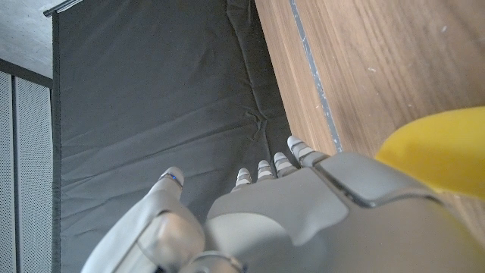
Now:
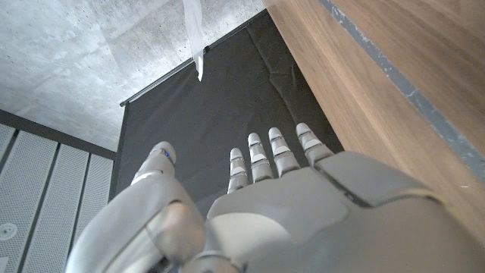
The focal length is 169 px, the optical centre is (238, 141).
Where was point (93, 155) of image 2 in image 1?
[18, 79]
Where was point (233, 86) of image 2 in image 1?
[188, 12]
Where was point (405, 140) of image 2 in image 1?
[301, 78]
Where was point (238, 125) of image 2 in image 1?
[191, 58]
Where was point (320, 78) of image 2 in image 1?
[266, 18]
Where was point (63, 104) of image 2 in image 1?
out of view
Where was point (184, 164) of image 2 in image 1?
[136, 93]
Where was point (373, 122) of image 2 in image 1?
[290, 63]
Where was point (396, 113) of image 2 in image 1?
[298, 56]
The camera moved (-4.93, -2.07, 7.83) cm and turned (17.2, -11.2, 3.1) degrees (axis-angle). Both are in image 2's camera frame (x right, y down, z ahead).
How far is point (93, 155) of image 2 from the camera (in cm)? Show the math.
In image 1: (18, 79)
Lens distortion: small, but non-square pixels can throw off triangulation
Depth by eye ≈ 134.0 cm
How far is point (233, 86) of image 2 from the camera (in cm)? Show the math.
In image 1: (188, 12)
Lens distortion: small, but non-square pixels can throw off triangulation
Depth by eye ≈ 69.1 cm
